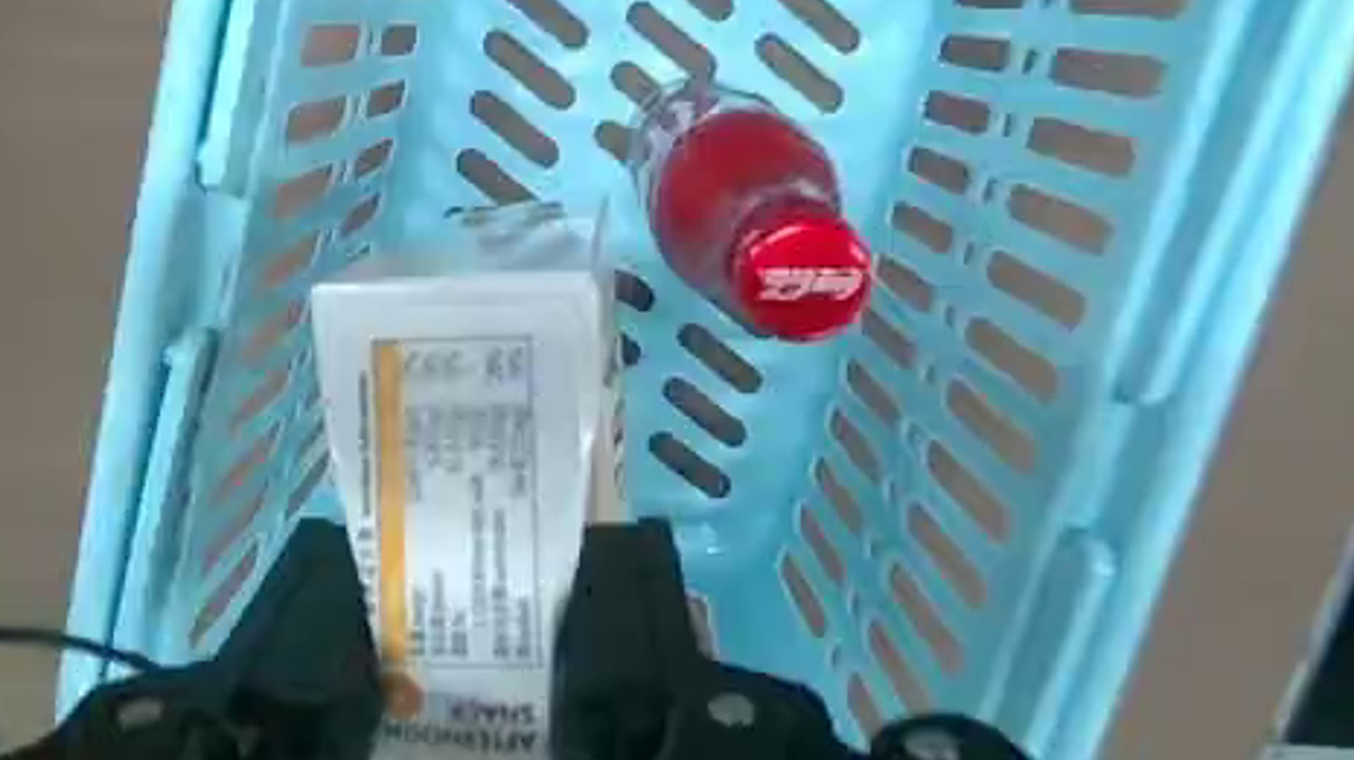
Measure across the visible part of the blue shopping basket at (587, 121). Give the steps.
Real span ≈ 23.1 cm
Opposite edges: (170, 47), (1287, 246)
Apparent span = √((1287 - 170)² + (246 - 47)²) = 1135 px
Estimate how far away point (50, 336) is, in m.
0.425
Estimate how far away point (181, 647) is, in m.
0.274
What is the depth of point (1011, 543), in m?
0.282
